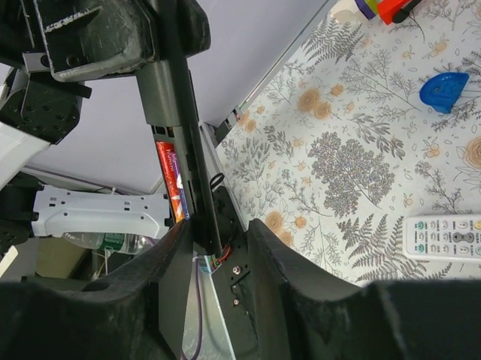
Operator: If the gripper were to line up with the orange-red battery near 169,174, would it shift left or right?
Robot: left
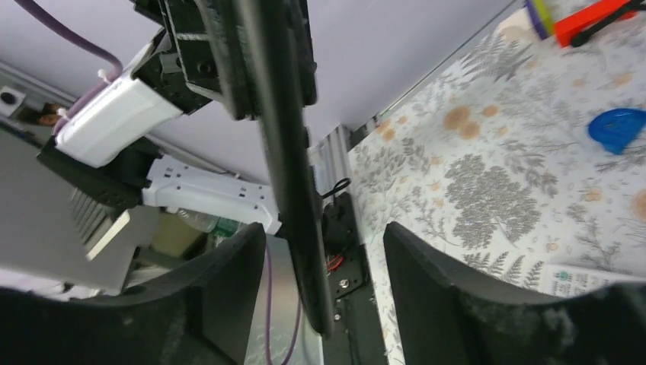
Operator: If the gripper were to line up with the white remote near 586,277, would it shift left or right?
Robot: right
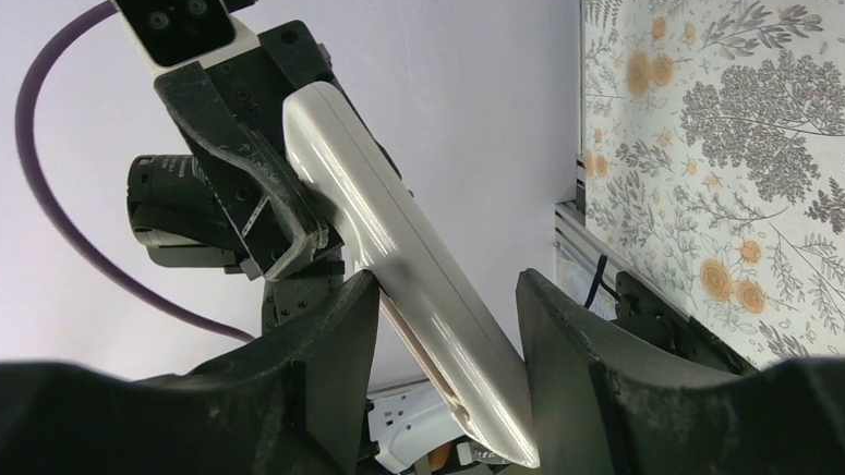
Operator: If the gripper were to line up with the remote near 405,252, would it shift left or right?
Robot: left
